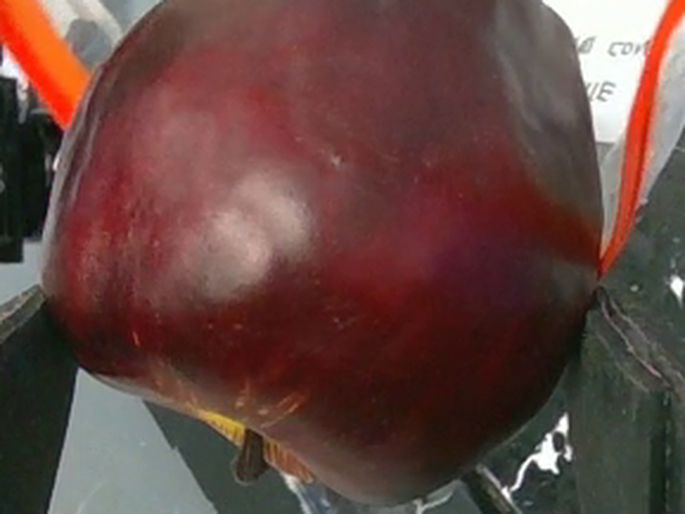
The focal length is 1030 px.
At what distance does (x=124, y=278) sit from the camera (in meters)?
0.120

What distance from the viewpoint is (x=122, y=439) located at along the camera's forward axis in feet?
1.723

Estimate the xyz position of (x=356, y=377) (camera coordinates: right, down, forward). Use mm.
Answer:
(2, 13, 116)

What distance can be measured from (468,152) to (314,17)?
2.5 centimetres

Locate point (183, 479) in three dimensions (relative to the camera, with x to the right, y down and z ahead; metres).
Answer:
(-0.073, 0.102, 0.486)

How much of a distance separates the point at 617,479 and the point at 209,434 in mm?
364

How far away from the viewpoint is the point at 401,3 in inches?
4.85

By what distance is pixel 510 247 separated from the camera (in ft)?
0.390

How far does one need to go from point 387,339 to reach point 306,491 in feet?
1.050

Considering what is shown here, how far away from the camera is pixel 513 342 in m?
0.122

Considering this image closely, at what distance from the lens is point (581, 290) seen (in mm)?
131

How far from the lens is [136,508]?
20.34 inches

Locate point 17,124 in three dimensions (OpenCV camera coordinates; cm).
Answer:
(-13.4, -5.5, 42.9)

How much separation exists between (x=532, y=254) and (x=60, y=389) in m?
0.067

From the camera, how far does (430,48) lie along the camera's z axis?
0.121m

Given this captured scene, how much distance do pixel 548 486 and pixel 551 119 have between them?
23.1cm

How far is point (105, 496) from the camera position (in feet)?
1.770

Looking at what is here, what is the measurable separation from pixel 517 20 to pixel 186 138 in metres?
0.046
